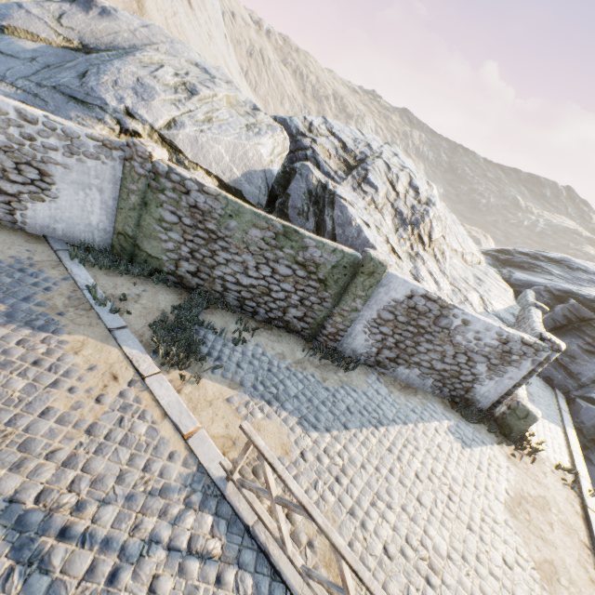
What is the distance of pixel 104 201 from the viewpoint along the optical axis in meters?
7.60

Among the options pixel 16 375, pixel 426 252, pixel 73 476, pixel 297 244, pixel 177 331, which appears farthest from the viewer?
pixel 426 252

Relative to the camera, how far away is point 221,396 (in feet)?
20.2

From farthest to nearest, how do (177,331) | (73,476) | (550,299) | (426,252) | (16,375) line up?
(550,299) → (426,252) → (177,331) → (16,375) → (73,476)

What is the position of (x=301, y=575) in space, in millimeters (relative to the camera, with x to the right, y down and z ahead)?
(57, 3797, 4070)

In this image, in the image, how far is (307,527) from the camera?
15.8 ft

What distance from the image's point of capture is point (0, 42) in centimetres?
841

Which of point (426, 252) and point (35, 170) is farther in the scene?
point (426, 252)

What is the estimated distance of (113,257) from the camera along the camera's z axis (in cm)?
816

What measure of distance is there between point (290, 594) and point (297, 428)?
2.59 m

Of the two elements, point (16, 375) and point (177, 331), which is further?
point (177, 331)

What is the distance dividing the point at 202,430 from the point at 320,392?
314 centimetres

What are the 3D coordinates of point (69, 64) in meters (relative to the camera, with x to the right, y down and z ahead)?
(-6.59, -6.73, 8.59)

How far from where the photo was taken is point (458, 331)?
8.54 metres

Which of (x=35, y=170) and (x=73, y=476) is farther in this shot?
(x=35, y=170)

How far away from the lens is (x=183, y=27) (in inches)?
1233

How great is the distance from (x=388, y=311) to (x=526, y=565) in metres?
5.90

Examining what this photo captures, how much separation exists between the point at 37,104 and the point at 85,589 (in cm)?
986

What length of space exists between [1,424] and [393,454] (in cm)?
717

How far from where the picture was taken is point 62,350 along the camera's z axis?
18.0 feet

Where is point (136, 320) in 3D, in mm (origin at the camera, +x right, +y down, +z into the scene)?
(-3711, 524, 6844)

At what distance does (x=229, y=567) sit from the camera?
13.1 ft

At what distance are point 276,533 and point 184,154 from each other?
9.24 metres
